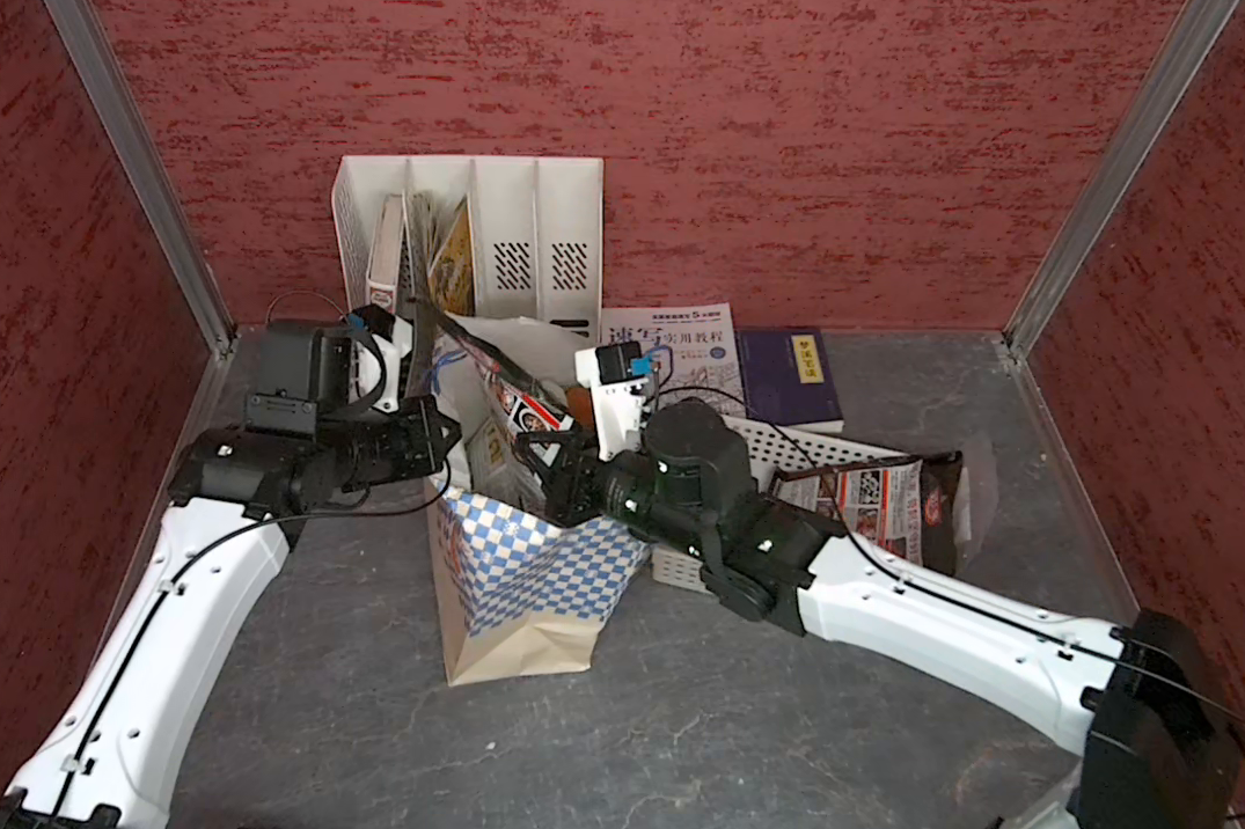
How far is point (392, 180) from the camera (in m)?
1.058
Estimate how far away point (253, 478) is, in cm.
51.6
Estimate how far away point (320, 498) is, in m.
0.560
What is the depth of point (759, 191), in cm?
109.3
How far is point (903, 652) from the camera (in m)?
0.530
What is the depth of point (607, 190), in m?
1.082
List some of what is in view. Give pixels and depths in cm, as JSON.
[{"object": "dark blue book", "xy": [786, 375], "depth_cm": 120.6}]
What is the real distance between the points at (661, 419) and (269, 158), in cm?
71.9
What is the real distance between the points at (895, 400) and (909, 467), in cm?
22.0
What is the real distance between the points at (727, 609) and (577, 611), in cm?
26.9
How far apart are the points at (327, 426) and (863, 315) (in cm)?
88.7
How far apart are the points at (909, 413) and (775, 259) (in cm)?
28.0
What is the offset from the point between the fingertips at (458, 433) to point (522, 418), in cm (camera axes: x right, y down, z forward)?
6.3, -1.4, -3.8
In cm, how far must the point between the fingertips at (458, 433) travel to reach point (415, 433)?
10.7
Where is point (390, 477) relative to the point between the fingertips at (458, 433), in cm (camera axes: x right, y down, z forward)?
-4.0, 3.3, -9.5
